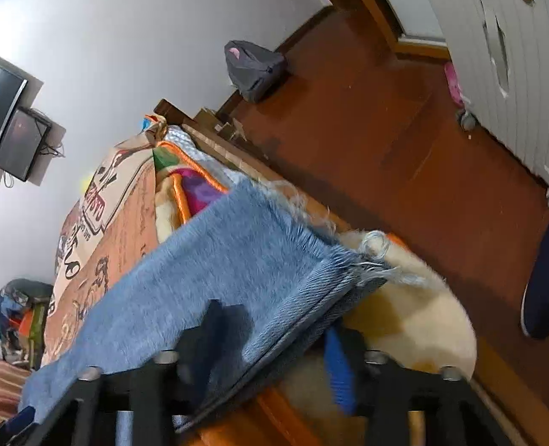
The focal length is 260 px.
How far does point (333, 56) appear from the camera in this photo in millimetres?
1208

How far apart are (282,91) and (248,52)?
0.322 metres

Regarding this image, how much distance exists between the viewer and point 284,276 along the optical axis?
0.378 ft

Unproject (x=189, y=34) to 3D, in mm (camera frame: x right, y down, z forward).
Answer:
(-503, -1171, 1245)

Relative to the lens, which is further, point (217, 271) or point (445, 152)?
point (445, 152)

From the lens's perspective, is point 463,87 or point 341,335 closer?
point 341,335

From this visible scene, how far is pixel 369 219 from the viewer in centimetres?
71.1

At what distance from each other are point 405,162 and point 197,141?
0.600 m

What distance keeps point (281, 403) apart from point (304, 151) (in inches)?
38.74

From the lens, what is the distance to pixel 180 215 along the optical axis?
0.256 metres

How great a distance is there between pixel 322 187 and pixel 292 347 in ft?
2.648

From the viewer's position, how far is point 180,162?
0.383 metres

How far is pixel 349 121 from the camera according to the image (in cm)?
92.4

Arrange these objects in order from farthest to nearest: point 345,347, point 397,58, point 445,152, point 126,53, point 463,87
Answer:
1. point 126,53
2. point 397,58
3. point 445,152
4. point 463,87
5. point 345,347

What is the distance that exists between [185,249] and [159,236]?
11.8cm

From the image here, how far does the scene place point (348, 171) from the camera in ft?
2.728

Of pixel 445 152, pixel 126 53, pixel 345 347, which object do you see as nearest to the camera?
pixel 345 347

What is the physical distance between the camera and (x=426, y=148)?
0.676 meters

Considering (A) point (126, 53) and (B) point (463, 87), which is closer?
(B) point (463, 87)

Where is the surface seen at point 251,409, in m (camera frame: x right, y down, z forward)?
(-0.010, 0.085, 0.098)

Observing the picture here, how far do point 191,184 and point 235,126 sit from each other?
75.6 cm

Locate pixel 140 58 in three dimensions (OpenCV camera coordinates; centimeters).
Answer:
(-77.4, -99.4, 117.3)

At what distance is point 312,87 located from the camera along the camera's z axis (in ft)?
3.887
